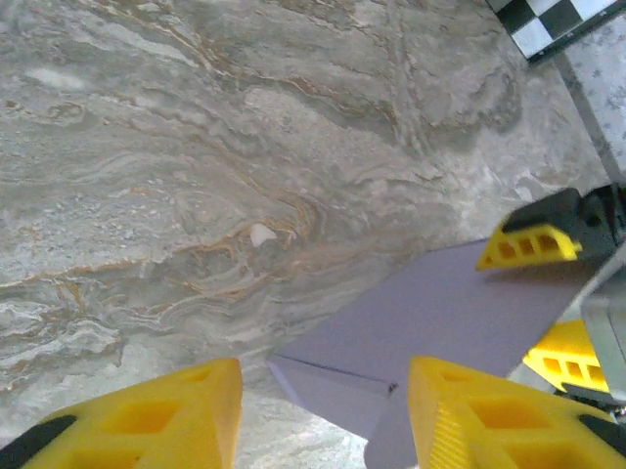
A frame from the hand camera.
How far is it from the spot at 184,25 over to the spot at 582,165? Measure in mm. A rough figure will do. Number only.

579

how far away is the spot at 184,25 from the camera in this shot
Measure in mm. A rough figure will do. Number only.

317

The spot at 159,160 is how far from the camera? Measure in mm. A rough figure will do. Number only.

285

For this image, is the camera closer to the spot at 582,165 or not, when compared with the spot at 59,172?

No

